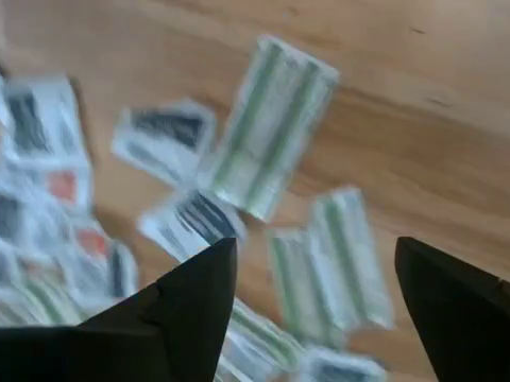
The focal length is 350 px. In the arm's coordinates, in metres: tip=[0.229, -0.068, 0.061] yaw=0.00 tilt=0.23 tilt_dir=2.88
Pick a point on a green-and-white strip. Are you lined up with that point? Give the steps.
Green-and-white strip: pixel (266, 126)
Spot straight below the gripper: (343, 187)
Error right in the image ≈ -0.040 m
Error up in the image ≈ 0.030 m
Image right, in the arm's axes = (cos(yaw), sin(yaw)) = (cos(0.00), sin(0.00)) = (1.000, 0.000)
Image up, in the arm's axes = (-sin(yaw), cos(yaw)) = (0.000, 1.000)
Move = error right · image right + error up · image up = -0.040 · (1.000, 0.000) + 0.030 · (0.000, 1.000) = (-0.040, 0.030) m
Target = tip + move = (0.229, -0.068) + (-0.040, 0.030) = (0.189, -0.038) m
Length of the move = √((-0.040)² + 0.030²) = 0.050 m
Lined up (within 0.02 m)? 0.050 ≥ 0.02, so no
